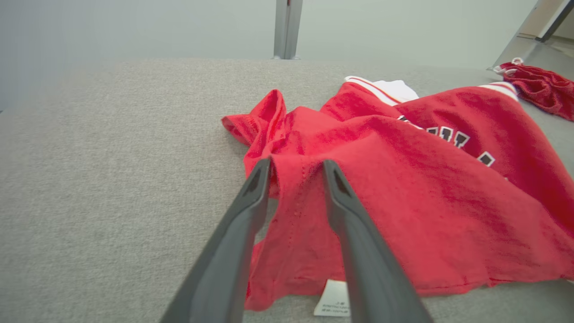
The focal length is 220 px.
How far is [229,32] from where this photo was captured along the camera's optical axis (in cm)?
65.9

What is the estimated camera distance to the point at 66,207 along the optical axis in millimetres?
171

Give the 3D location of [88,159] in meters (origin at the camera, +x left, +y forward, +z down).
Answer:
(0.192, 0.205, 0.005)

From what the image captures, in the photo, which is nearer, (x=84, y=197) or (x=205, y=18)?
(x=84, y=197)

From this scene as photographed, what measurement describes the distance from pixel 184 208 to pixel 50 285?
0.318ft

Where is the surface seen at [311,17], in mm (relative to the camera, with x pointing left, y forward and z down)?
(-78, 676, -426)

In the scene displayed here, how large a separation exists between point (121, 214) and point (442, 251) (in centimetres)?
25.7

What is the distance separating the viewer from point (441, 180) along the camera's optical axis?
0.559ft

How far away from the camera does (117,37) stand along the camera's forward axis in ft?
1.970

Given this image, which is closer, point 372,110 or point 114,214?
point 114,214

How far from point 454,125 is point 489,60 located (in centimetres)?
109.5

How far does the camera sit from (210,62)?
37.6 centimetres

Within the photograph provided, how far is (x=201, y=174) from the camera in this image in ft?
0.667

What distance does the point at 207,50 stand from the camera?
682mm

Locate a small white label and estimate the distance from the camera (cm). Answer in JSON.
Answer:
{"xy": [333, 298], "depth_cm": 14.2}

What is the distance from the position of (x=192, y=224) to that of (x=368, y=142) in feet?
0.495

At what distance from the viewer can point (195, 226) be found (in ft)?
0.566

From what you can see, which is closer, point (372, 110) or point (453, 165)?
point (453, 165)
